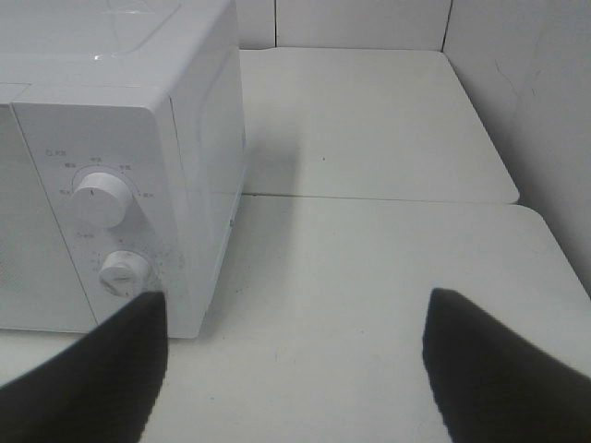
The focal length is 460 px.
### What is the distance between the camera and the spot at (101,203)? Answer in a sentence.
It's about 318 mm away.

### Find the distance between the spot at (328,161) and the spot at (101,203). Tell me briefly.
Somewhere around 429 mm.

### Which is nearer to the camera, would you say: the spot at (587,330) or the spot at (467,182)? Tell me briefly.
Looks like the spot at (587,330).

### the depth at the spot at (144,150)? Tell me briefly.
Depth: 310 mm.

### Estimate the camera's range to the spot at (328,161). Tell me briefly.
About 701 mm.

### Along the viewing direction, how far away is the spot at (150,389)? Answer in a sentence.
The spot at (150,389) sits about 106 mm away.

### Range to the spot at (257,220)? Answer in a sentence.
I'd estimate 594 mm.

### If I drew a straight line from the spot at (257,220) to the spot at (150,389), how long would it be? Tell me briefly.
Looks like 489 mm.

